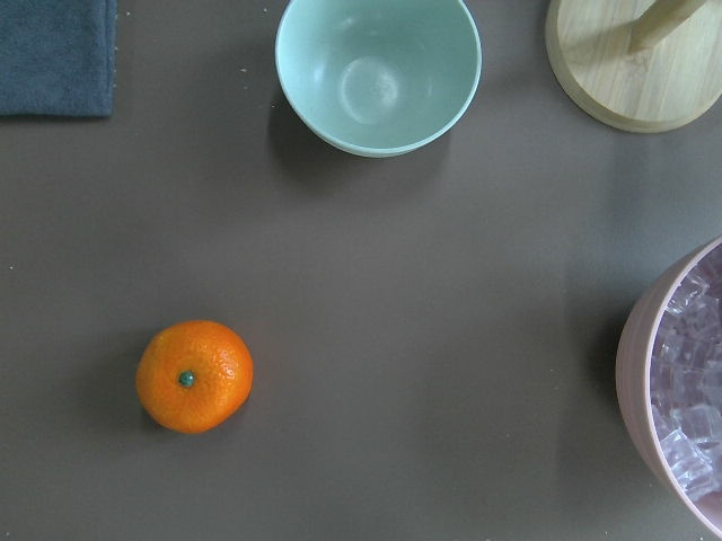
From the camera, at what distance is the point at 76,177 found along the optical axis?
38.0 centimetres

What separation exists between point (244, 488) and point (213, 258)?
16.3cm

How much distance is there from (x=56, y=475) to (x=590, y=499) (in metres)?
0.374

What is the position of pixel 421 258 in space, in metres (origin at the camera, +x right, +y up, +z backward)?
(0.044, 0.008, -0.386)

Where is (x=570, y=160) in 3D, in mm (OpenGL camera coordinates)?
(159, 83, -399)

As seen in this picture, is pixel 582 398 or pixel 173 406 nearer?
pixel 173 406

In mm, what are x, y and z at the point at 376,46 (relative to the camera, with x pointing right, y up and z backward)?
(10, 166, -389)

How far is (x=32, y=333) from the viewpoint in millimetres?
367

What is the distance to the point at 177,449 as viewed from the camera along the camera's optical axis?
0.363 metres

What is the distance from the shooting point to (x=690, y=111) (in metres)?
0.398

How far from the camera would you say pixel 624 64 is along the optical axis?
39.9cm

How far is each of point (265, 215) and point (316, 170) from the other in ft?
0.166

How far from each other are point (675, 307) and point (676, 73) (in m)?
0.194

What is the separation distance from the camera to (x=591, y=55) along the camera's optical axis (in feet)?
1.306

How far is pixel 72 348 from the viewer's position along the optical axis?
1.204 ft

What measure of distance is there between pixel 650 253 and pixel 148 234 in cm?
37.4

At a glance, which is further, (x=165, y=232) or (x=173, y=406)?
(x=165, y=232)

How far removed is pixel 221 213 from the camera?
0.382 m

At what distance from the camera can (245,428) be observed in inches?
14.44

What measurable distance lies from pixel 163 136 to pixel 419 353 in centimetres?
24.7

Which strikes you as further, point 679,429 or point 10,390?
point 10,390
